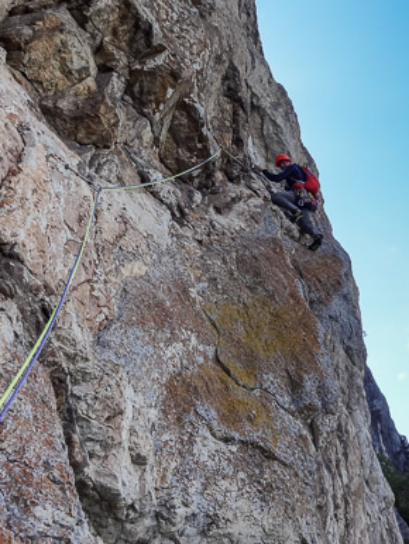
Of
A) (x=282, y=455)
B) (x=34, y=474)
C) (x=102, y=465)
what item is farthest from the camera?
(x=282, y=455)

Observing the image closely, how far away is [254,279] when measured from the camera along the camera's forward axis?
9.49m

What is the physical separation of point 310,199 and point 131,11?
5.48 m

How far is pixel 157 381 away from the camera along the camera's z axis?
664cm

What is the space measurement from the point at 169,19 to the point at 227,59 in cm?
216

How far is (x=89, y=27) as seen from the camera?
348 inches

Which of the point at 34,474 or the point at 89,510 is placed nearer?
the point at 34,474

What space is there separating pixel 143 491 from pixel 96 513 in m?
0.51

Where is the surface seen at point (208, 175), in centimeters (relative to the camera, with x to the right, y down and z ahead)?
(7, -184, 1094)

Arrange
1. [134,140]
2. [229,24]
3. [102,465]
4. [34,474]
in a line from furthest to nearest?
1. [229,24]
2. [134,140]
3. [102,465]
4. [34,474]

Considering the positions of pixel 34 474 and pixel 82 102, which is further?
pixel 82 102

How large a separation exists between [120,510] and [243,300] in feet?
13.7

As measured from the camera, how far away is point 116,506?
17.8 ft

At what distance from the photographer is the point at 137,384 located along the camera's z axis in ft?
20.7

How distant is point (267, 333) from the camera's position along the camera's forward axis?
29.3 feet

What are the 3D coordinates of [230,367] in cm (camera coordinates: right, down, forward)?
(34, 124, 788)

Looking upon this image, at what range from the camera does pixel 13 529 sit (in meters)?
3.86

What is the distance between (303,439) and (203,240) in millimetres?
3275

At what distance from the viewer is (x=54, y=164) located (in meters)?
6.79

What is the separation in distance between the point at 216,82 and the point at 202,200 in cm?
293

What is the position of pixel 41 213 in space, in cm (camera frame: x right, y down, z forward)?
(-172, -62, 613)

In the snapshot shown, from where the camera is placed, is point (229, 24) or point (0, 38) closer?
point (0, 38)

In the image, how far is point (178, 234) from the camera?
8.91 meters
